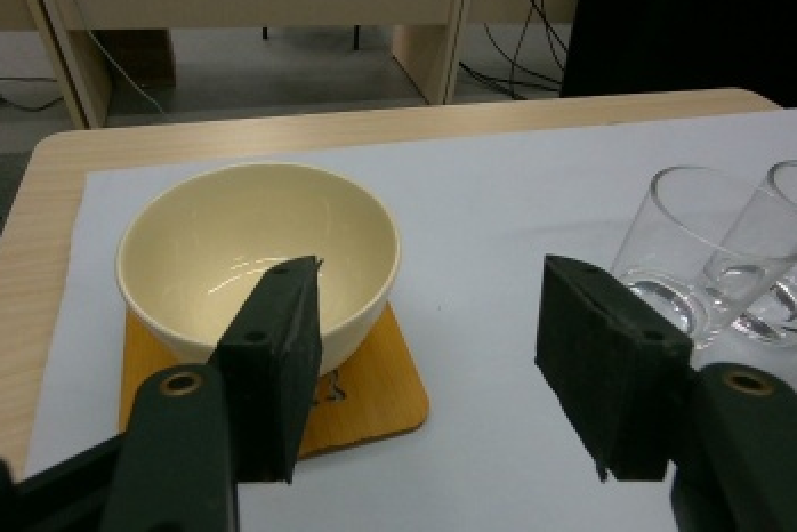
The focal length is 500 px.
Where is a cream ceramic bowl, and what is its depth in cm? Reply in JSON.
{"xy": [247, 218], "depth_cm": 26.6}
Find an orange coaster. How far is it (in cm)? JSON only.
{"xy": [371, 407], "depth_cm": 23.7}
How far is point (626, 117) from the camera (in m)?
0.533
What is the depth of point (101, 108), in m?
1.621
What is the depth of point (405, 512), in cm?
20.8
